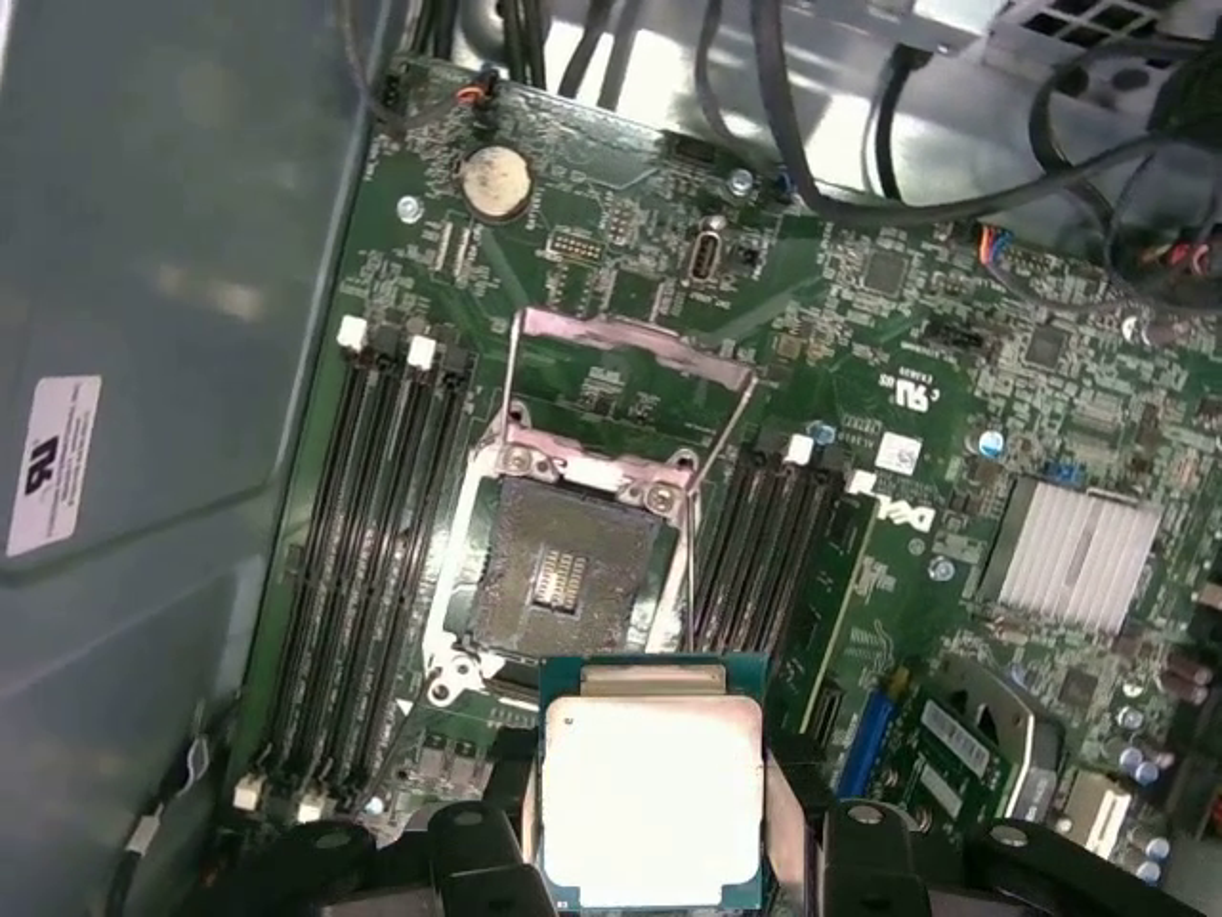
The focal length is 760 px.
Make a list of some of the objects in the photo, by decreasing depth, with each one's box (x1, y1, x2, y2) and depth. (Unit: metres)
blue connector slot: [836, 690, 895, 799]; 0.251 m
black RAM slot: [349, 369, 468, 795]; 0.251 m
black RAM slot: [695, 451, 840, 653]; 0.245 m
black RAM slot: [265, 363, 367, 755]; 0.244 m
black cable: [693, 0, 743, 149]; 0.242 m
silver heatsink: [981, 480, 1161, 634]; 0.241 m
black cable: [598, 0, 643, 111]; 0.239 m
black cable: [558, 0, 615, 97]; 0.238 m
green motherboard: [231, 86, 1222, 816]; 0.236 m
black cable: [874, 44, 932, 203]; 0.236 m
black RAM slot: [328, 378, 435, 785]; 0.236 m
black RAM slot: [290, 382, 399, 778]; 0.235 m
black cable: [521, 0, 546, 90]; 0.235 m
black RAM slot: [321, 371, 432, 772]; 0.233 m
black cable: [500, 0, 529, 84]; 0.233 m
black cable: [1027, 36, 1203, 231]; 0.224 m
black cable: [336, 0, 454, 138]; 0.212 m
black cable: [752, 0, 1170, 229]; 0.176 m

